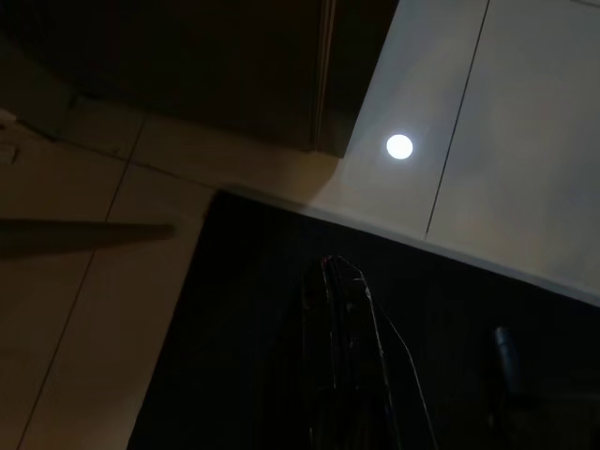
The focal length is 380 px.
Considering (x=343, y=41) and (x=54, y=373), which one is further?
(x=54, y=373)

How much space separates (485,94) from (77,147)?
864mm

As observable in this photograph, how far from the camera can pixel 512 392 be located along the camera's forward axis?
2.197 feet

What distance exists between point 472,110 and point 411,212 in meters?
0.252

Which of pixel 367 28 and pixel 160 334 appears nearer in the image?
pixel 367 28

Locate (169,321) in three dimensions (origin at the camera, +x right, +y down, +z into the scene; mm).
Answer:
(-258, 187, 736)

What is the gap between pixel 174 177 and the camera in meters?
0.780

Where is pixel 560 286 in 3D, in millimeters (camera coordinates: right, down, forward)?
(500, 116, 718)

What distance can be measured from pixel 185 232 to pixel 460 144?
58.5 cm

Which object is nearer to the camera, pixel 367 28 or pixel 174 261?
pixel 367 28

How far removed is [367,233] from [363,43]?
43.8 centimetres

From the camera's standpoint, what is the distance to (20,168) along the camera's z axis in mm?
787

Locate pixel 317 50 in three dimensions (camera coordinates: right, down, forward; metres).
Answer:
(0.017, -0.176, 0.375)

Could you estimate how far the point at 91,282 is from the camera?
755mm

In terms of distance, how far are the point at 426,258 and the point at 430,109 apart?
30.4 cm

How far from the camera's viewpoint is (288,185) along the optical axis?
2.485 ft

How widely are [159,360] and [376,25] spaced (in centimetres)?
68.3

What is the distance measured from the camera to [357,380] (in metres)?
0.068

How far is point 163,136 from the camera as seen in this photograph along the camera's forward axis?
795mm

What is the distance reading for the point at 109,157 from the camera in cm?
79.0

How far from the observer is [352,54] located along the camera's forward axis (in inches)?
14.33
